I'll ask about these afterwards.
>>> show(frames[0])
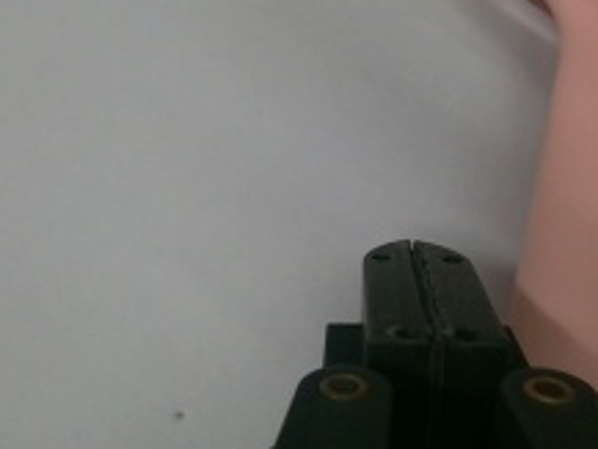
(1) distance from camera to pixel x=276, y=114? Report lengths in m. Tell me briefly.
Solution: Depth: 0.132 metres.
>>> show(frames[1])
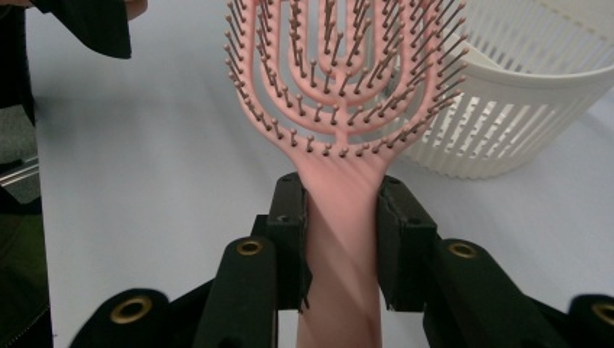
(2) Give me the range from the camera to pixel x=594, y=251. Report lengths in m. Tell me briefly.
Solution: Approximately 0.194 metres.
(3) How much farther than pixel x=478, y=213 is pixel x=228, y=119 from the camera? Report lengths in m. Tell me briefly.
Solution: Close to 0.062 metres.
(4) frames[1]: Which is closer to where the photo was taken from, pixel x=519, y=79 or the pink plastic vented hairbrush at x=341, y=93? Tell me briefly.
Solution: The closer one is the pink plastic vented hairbrush at x=341, y=93.
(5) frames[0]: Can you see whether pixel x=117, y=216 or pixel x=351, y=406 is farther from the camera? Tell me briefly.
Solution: Probably pixel x=117, y=216.
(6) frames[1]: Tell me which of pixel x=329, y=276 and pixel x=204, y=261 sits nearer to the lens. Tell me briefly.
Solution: Closer: pixel x=329, y=276
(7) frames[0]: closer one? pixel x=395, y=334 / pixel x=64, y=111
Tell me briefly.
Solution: The closer one is pixel x=395, y=334.
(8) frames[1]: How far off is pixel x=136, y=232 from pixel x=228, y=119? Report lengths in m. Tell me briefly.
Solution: Best guess: 0.115 metres.
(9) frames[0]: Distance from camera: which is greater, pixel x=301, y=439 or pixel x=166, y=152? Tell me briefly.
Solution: Pixel x=166, y=152 is the farther one.
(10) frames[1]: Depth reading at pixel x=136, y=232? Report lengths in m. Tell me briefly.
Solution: Roughly 0.225 metres from the viewpoint.
